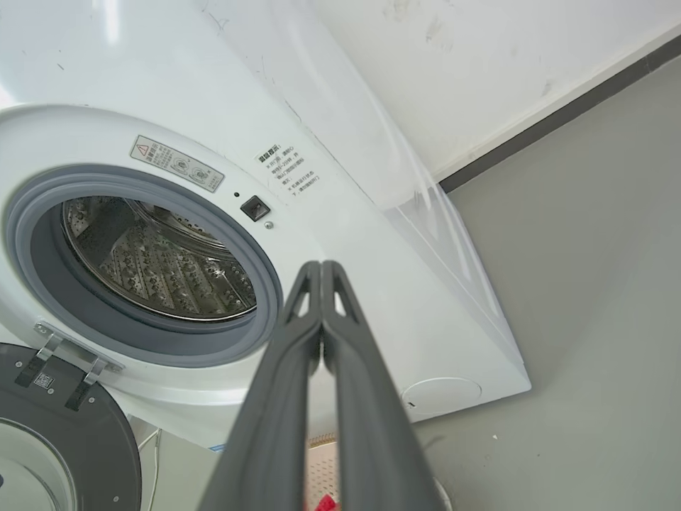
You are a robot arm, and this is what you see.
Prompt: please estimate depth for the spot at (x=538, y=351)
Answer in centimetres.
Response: 56.8 centimetres

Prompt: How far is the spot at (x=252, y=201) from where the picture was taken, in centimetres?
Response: 33.3 centimetres

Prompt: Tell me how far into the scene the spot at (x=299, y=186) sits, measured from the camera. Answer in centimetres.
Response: 30.1 centimetres

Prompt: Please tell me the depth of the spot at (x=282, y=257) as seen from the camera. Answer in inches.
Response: 15.0 inches

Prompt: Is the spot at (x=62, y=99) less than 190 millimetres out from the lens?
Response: nope

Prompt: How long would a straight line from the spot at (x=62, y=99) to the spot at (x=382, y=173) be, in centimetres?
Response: 31.2 centimetres

